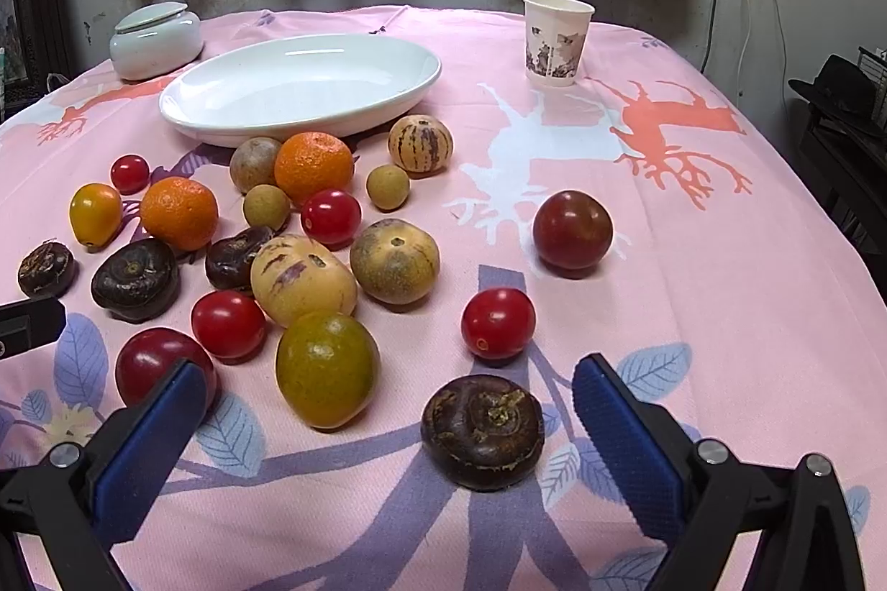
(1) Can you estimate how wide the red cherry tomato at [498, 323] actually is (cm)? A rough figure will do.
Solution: 3
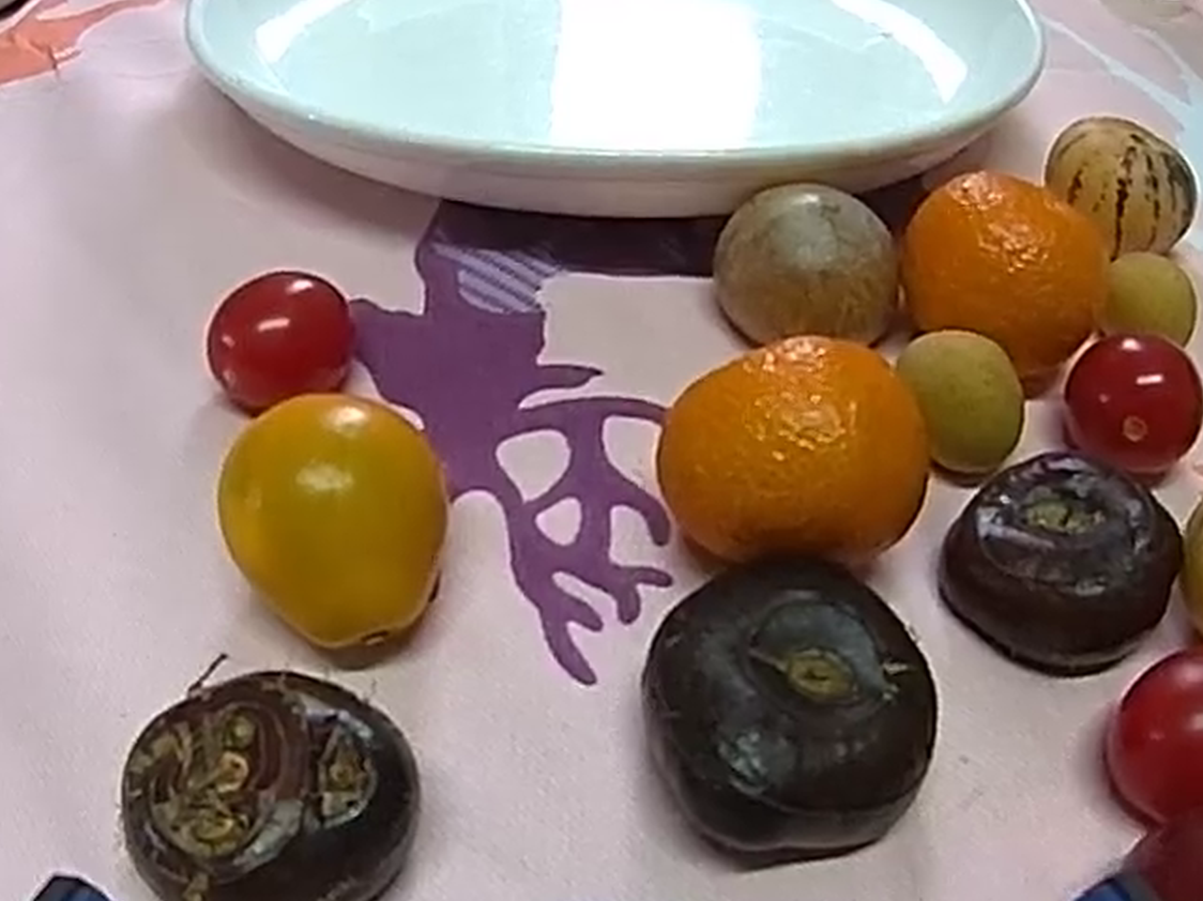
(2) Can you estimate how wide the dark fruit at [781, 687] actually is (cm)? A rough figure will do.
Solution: 4
